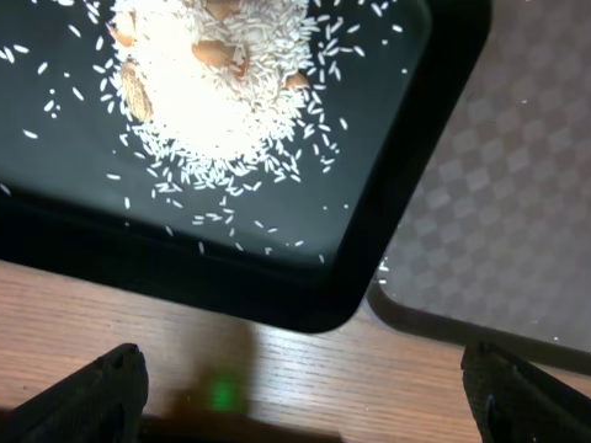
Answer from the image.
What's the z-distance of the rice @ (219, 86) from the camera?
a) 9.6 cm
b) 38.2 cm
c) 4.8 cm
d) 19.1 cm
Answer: d)
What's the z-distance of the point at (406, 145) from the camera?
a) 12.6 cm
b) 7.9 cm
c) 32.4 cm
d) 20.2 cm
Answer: d)
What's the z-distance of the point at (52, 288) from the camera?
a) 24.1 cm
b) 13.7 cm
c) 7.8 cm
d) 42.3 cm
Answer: a)
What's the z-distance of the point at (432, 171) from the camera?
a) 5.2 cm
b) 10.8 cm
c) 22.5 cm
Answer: c)
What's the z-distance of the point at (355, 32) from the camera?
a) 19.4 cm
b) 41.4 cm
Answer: a)
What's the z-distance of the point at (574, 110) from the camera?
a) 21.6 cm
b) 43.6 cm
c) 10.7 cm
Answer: a)
